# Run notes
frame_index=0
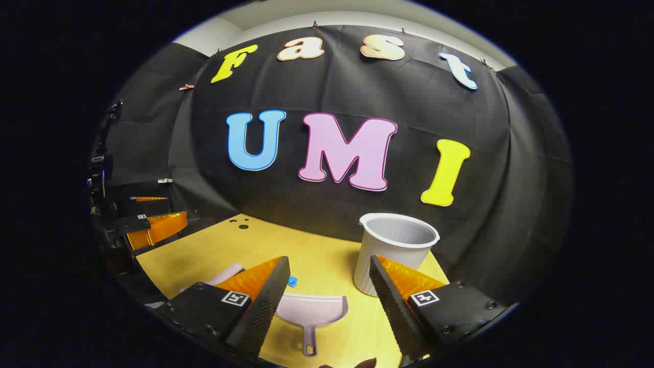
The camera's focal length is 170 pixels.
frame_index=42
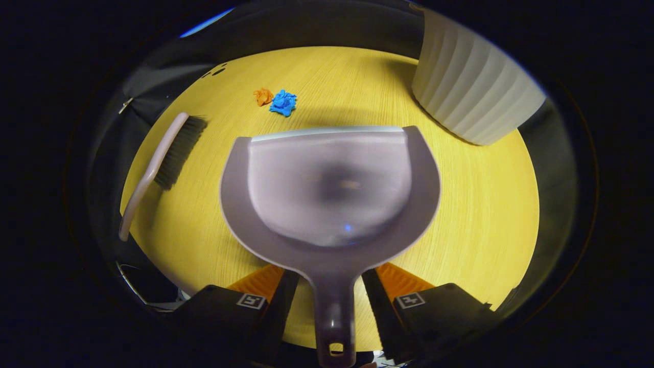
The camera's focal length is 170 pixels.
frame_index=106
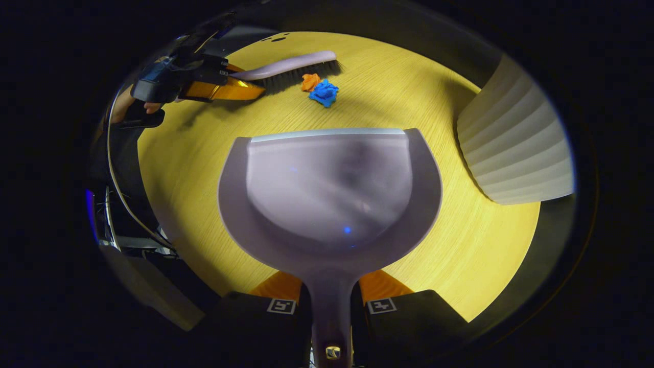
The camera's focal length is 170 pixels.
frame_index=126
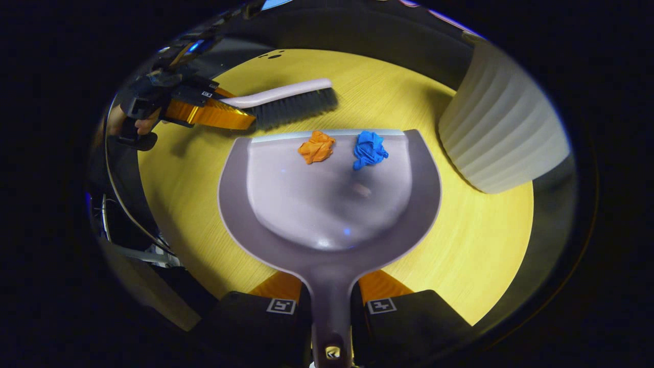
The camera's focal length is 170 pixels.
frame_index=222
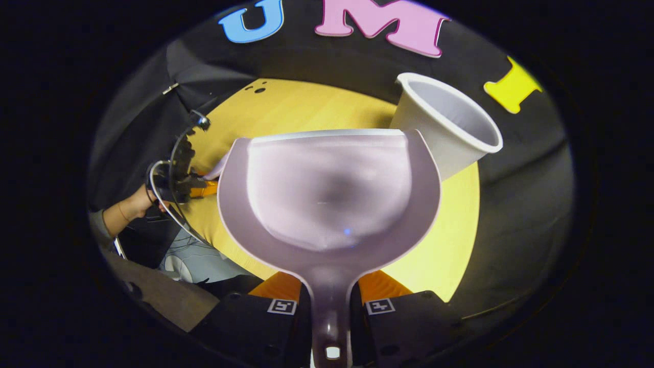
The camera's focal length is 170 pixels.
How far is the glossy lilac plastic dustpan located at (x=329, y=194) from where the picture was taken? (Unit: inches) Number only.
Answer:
6.6
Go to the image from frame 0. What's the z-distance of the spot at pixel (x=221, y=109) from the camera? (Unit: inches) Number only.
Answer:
24.3
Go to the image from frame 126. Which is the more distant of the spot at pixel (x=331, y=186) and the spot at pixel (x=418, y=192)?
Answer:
spot at pixel (x=331, y=186)
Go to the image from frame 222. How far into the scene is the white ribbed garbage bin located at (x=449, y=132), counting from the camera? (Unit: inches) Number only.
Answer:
6.2
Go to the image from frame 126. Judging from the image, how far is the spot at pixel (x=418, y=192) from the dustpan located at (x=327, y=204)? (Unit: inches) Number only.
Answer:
3.7
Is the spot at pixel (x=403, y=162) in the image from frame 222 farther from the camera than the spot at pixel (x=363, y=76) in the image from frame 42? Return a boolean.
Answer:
false
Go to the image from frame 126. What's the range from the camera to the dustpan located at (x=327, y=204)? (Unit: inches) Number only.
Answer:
6.6
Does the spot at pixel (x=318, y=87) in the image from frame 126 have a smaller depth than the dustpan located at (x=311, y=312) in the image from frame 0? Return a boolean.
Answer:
true
